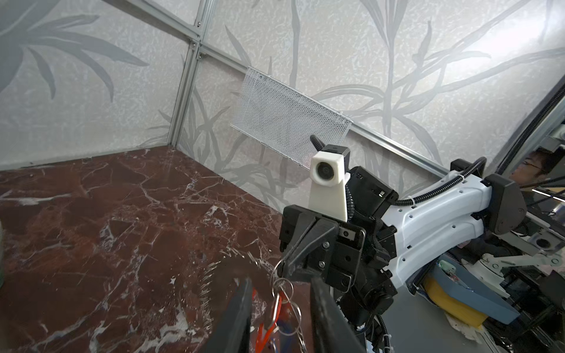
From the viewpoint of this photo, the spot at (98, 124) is 0.555 meters away.
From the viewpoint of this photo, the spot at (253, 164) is 0.785 meters away.
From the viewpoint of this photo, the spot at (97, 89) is 0.513 meters away.
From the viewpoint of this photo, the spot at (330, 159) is 0.209 meters away.
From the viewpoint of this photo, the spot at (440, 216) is 0.345 meters away.
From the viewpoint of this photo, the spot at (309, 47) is 0.642 meters away.
